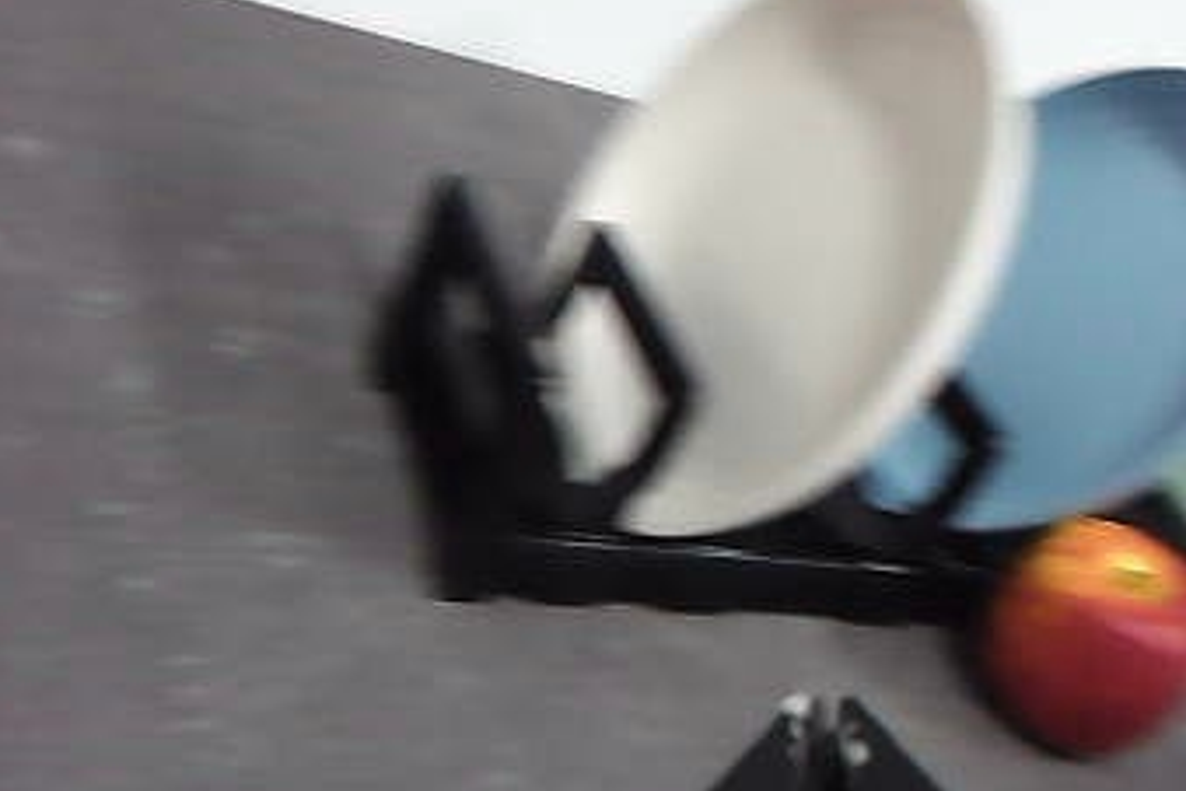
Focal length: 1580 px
Input: Estimate the distance from the camera to the apple at <1103, 631>.
Output: 497 mm
Input: Estimate the distance from the camera to the blue plate at <1152, 299>.
Output: 573 mm
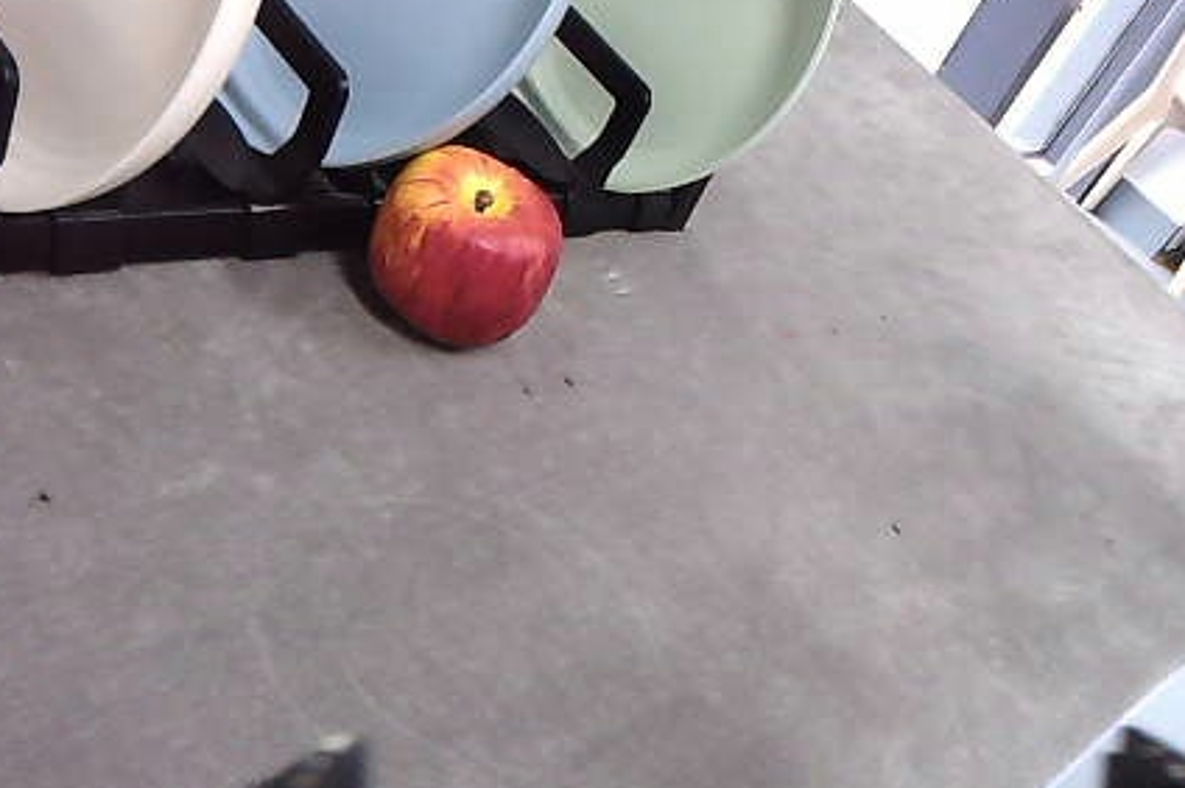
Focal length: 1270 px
Input: Estimate the distance from the camera to the apple at <470, 238>.
Output: 475 mm
